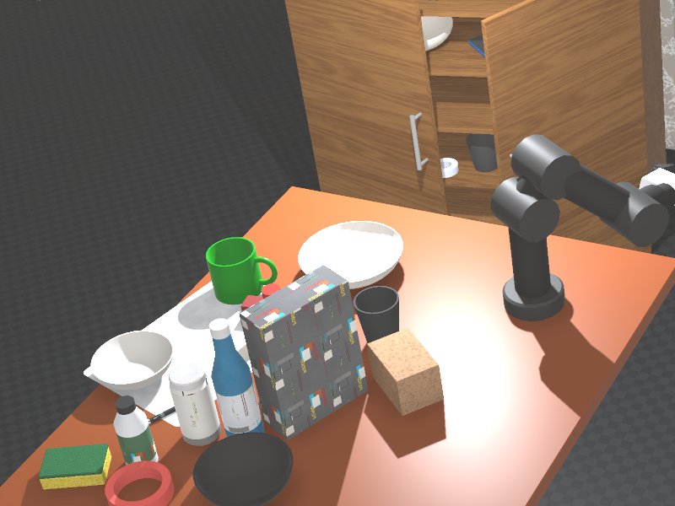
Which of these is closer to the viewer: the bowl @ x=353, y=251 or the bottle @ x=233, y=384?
the bottle
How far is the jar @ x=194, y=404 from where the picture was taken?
about 247 cm
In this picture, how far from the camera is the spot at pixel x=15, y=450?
about 365 cm
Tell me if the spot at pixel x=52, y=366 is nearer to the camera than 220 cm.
no
